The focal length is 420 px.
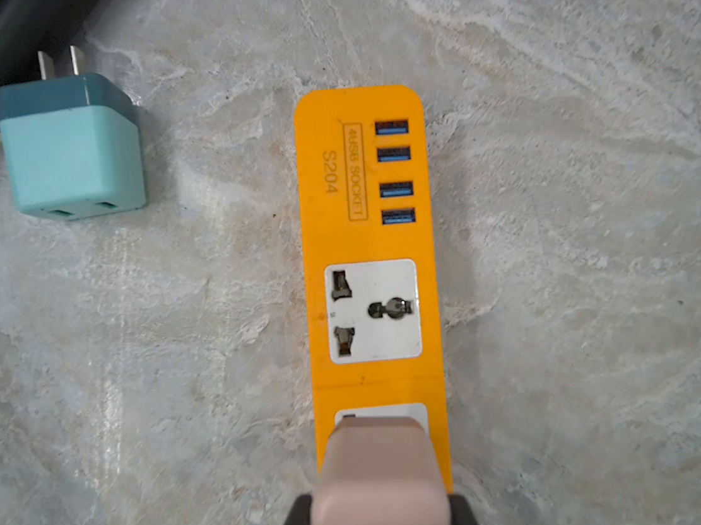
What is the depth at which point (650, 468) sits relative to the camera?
176 millimetres

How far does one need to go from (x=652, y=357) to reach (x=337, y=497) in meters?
0.17

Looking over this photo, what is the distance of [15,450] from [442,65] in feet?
0.79

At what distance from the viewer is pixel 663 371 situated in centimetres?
17.8

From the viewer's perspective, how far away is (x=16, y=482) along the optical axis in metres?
0.19

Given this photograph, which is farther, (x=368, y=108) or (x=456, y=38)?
(x=456, y=38)

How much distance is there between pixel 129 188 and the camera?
0.579 feet

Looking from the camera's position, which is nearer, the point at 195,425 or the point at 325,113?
the point at 325,113

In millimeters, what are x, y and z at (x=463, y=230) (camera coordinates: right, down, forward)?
(51, -13, 186)

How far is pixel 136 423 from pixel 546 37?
241mm

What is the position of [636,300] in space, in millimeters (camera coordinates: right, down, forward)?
(130, 16, 181)

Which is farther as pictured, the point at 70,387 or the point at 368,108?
the point at 70,387

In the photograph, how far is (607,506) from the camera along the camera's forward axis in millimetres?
176

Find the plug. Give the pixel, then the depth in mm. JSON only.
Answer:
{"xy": [376, 461], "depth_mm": 85}

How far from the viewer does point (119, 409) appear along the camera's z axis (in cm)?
18.8

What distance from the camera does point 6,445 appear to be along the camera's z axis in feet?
0.62

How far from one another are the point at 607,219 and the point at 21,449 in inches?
10.65

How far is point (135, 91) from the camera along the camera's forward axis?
19.6 centimetres
